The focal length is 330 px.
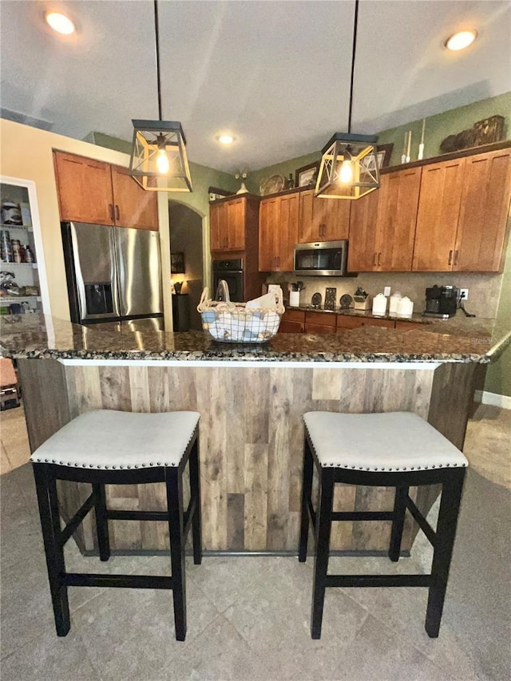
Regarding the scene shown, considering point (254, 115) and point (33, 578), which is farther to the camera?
point (254, 115)

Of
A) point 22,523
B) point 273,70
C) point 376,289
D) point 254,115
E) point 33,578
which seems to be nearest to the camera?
point 33,578

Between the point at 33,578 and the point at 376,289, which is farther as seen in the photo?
the point at 376,289

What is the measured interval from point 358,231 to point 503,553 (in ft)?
10.7

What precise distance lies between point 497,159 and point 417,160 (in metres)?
0.73

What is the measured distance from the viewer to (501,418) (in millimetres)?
3102

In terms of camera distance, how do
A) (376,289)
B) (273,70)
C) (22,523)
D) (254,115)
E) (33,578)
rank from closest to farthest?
(33,578) → (22,523) → (273,70) → (254,115) → (376,289)

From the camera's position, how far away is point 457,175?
3062mm

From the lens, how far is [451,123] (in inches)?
131

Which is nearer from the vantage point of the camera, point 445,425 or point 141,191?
point 445,425

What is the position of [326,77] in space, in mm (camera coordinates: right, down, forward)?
(611, -2246, 2797)

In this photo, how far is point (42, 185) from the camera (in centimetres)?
315

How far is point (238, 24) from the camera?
222 cm

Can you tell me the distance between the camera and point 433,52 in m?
2.48

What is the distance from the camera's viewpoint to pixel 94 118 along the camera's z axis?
3545 mm

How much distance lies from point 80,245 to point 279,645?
11.8 ft

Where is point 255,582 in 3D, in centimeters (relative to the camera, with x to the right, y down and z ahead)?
(0, 104, 140)

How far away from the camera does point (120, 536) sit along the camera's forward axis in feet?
4.99

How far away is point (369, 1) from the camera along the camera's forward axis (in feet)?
6.61

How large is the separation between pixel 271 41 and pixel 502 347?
2.67 metres

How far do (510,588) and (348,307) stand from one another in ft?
10.5

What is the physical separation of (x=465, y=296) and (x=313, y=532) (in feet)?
9.90

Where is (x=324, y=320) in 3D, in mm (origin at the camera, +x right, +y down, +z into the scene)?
(853, -246, 4039)
